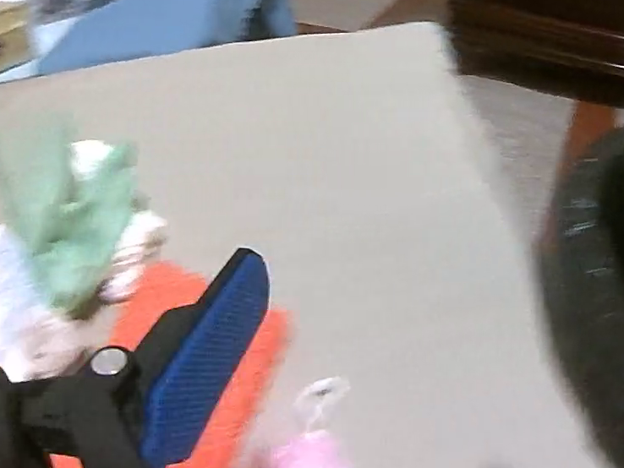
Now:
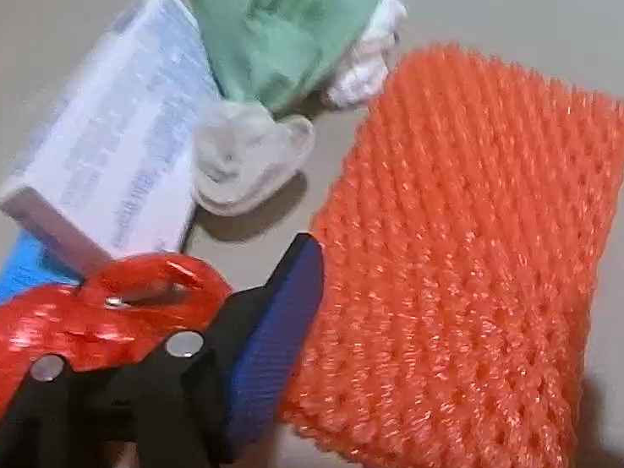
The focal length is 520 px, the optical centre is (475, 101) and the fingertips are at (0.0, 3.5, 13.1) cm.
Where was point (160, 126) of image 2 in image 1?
[6, 322]
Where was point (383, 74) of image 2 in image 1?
[139, 278]
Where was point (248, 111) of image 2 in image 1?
[48, 315]
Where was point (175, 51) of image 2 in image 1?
[9, 271]
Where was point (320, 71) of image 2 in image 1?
[87, 285]
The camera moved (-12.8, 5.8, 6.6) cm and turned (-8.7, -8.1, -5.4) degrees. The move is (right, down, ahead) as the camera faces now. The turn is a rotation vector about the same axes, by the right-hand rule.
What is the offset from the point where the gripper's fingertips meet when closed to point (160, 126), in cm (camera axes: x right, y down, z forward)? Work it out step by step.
Same point in image 1: (6, 322)
Lens distortion: too large to triangulate
Depth ≈ 15.2 cm
Right of the camera ≈ -10.6 cm
Down from the camera ≈ 0.8 cm
From the fingertips = (right, down, depth) - fingertips = (-10.6, 0.8, 15.2) - (0.0, 3.5, 13.1) = (-10.6, -2.7, 2.1) cm
If I closed now, would that point be between the fingertips? no
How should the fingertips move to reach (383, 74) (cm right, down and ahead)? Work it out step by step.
Same point in image 1: (139, 278)
Lens distortion: too large to triangulate
Depth ≈ 22.0 cm
Right of the camera = (x - centre x) * depth / focal length = (383 - 475) * 22.0 / 520 = -3.9 cm
Down from the camera = (y - centre y) * depth / focal length = (74 - 101) * 22.0 / 520 = -1.1 cm
From the fingertips = (right, down, depth) - fingertips = (-3.9, -1.1, 22.0) - (0.0, 3.5, 13.1) = (-3.9, -4.6, 8.9) cm
If I closed now, would that point be between the fingertips? no
